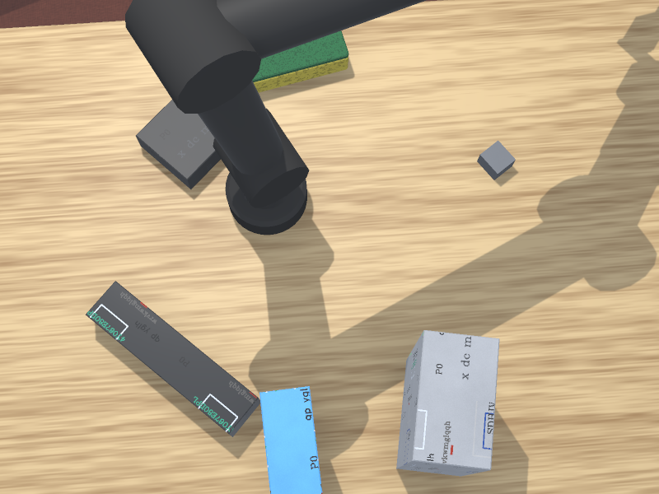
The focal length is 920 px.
What width must the gripper clear to close on the block @ 496,160, in metres? Just the number.
Answer: 0.028
How far does the block @ 496,160 lie from the point of view of this shot, in metres? Just the number.
Answer: 0.898
If I'm looking through this camera, how far away is the box @ 449,404, in metres? Just the number.
Answer: 0.698
